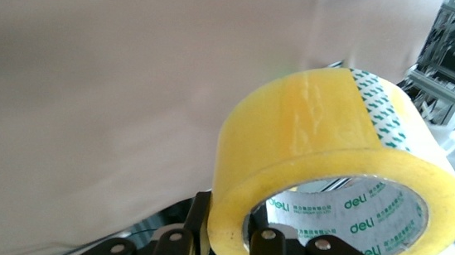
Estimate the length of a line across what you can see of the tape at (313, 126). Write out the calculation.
Physical size: about 9.0 cm
Opposite edges: (214, 169), (453, 171)
Apparent size = sqrt((453 - 214)^2 + (171 - 169)^2) = 239 px
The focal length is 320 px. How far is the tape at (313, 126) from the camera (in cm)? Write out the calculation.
Depth = focal length * physical size / apparent size = 320 * 9.0 / 239 = 12.1 cm
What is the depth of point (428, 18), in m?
1.262
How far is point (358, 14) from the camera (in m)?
0.910
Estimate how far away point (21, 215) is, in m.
0.553
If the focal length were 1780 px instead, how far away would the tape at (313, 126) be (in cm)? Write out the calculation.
Depth = focal length * physical size / apparent size = 1780 * 9.0 / 239 = 67.0 cm
